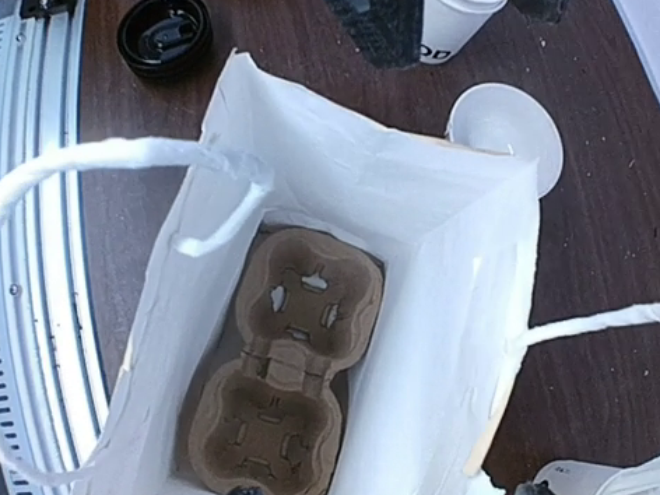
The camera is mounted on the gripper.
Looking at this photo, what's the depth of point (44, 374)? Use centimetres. 36.1 cm
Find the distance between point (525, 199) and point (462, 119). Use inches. 11.0 in
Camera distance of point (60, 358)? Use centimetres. 36.7 cm
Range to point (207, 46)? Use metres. 0.414 m
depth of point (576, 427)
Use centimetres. 41.5 cm
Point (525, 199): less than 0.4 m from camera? yes
